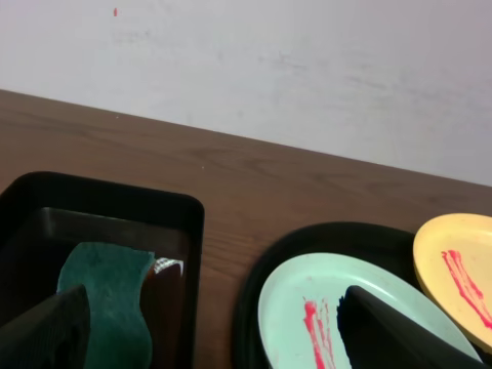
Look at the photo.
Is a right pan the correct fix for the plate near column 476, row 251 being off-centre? yes
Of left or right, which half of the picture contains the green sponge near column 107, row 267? left
